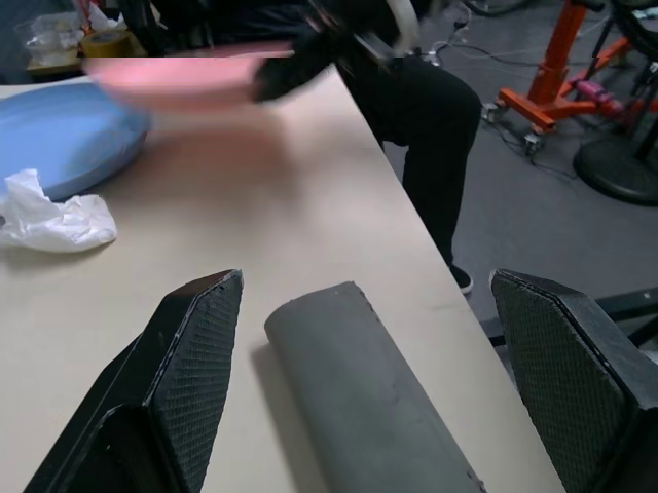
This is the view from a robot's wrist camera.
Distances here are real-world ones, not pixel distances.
how far pixel (239, 244) from pixel (439, 341) -> 15.2 cm.
In terms of distance from the camera, by what margin does pixel (352, 150) exceed pixel (593, 330)? -> 30.7 cm.
Tell me: pixel (239, 244) or pixel (439, 341), which is nearer the camera? -> Pixel (439, 341).
